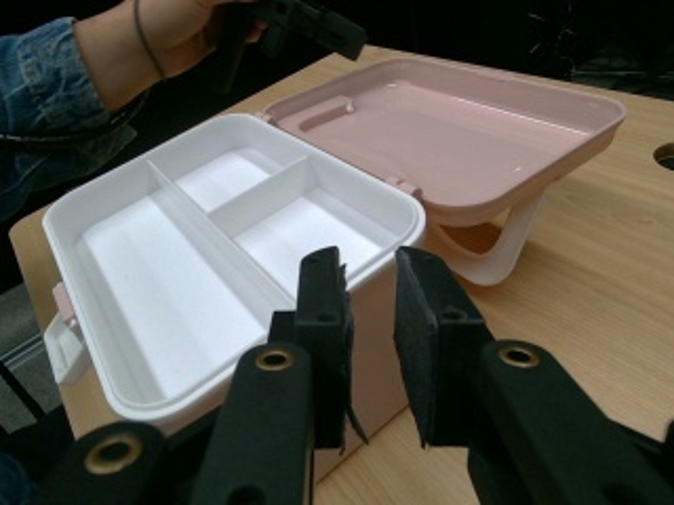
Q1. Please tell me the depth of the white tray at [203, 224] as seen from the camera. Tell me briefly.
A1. The camera is 265 mm from the white tray at [203, 224].

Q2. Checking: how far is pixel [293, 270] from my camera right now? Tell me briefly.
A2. Around 245 mm.

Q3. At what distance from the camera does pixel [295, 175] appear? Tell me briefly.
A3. Its depth is about 283 mm.

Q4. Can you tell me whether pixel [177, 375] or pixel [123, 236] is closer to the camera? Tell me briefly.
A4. Should be pixel [177, 375].

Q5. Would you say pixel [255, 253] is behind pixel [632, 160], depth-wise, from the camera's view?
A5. Nope.

